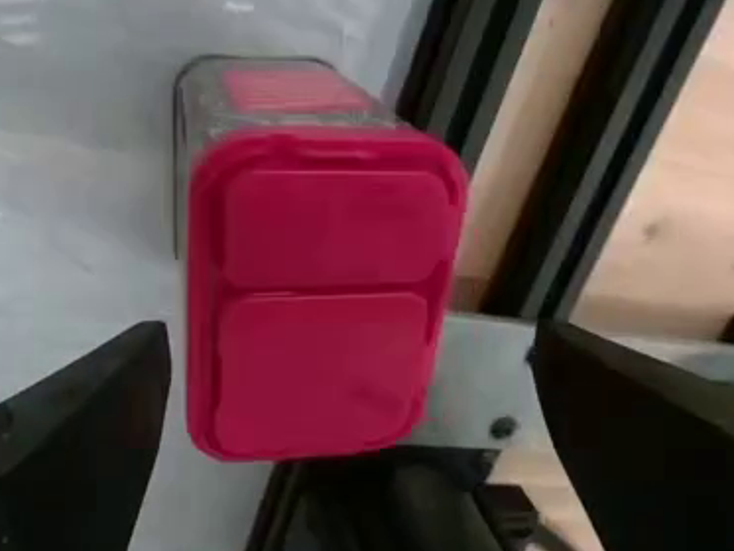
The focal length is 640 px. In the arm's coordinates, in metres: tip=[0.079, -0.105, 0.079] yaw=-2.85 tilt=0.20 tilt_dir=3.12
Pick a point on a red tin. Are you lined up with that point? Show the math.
Red tin: pixel (315, 256)
Going straight down, the gripper lands at: (347, 323)
Error right in the picture ≈ -0.005 m
Error up in the picture ≈ 0.014 m
Picture right, in the arm's axes = (cos(yaw), sin(yaw)) = (cos(-2.85), sin(-2.85)) = (-0.958, -0.287)
Picture up, in the arm's axes = (-sin(yaw), cos(yaw)) = (0.287, -0.958)
Move = error right * picture right + error up * picture up = -0.005 * (-0.958, -0.287) + 0.014 * (0.287, -0.958) = (0.009, -0.012) m
Goal = tip + move = (0.079, -0.105) + (0.009, -0.012) = (0.088, -0.117) m
Distance to move = sqrt(0.009^2 + (-0.012)^2) = 0.015 m
Lined up (within 0.02 m)? 0.015 < 0.02, so yes
